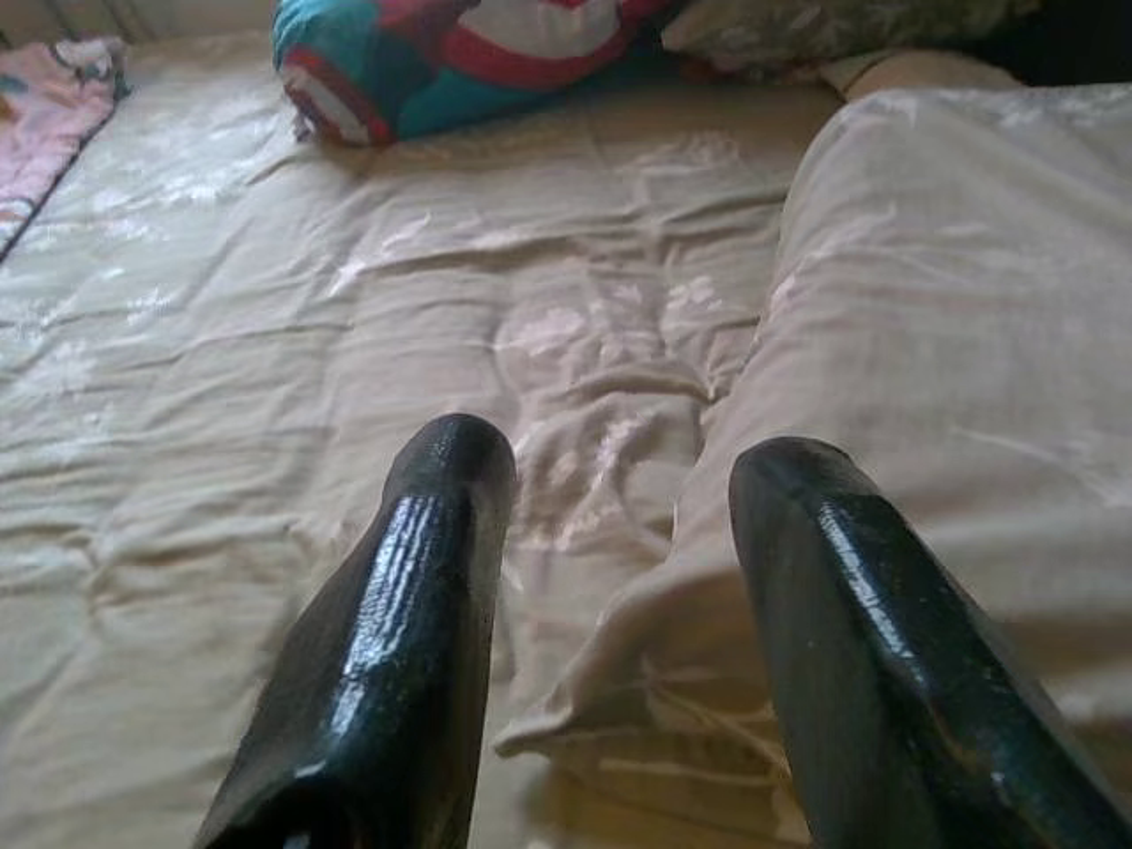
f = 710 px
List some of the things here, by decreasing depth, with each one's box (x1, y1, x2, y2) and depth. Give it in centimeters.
pink blanket: [0, 39, 124, 260]; 94.3 cm
teal and red pillow: [274, 0, 674, 145]; 75.2 cm
beige blanket: [501, 87, 1132, 842]; 37.6 cm

